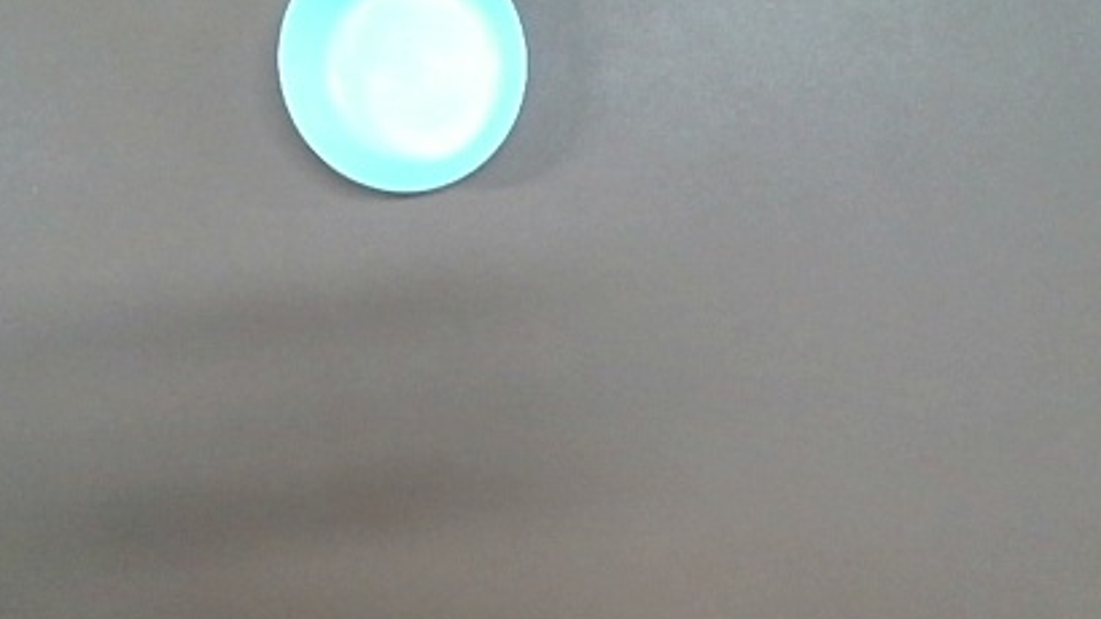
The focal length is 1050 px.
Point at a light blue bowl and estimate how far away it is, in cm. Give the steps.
Location: (402, 41)
Edge pixels: (292, 117), (513, 6)
Span in the image = sqrt((513 - 292)^2 + (117 - 6)^2) = 247 px
Real span: about 12.4 cm
Distance from the camera = focal length * real span / span in the image = 1050 * 12.4 / 247 = 52.7 cm
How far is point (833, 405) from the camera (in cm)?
57.5
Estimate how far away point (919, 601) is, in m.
0.601
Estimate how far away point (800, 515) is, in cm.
59.1
